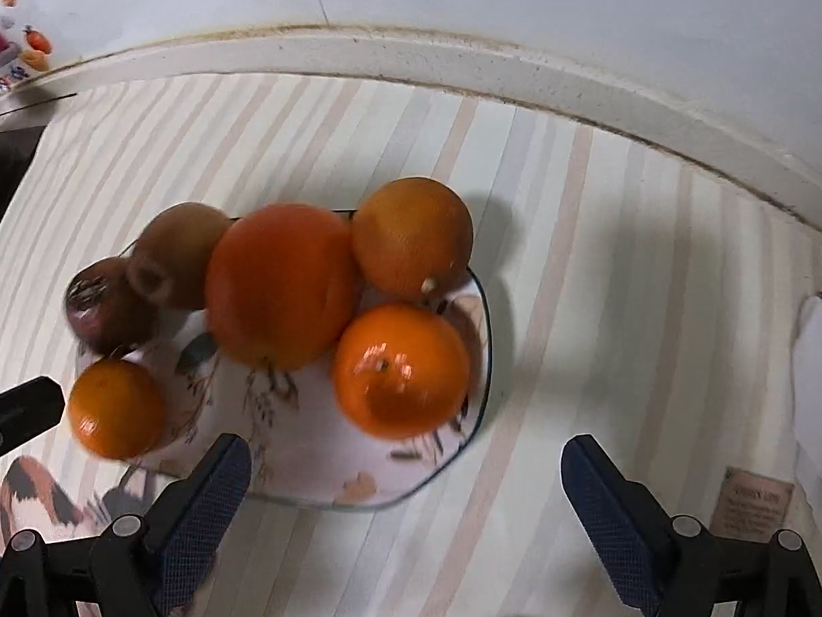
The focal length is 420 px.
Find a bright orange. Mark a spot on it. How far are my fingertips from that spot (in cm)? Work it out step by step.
Where the fingertips would meet: pixel (408, 438), depth ≈ 12.9 cm
Bright orange: pixel (401, 370), depth ≈ 16.7 cm
Forward = object depth - fingertip depth = 16.7 - 12.9 = 3.8 cm
Right of the fingertips ≈ -0.2 cm
Down from the fingertips ≈ -1.8 cm
Total distance = √(forward² + right² + down²) = √(3.8² + (-0.2)² + (-1.8)²) = 4.2 cm
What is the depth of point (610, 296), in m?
0.22
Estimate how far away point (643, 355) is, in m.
0.21
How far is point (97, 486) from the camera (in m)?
0.23
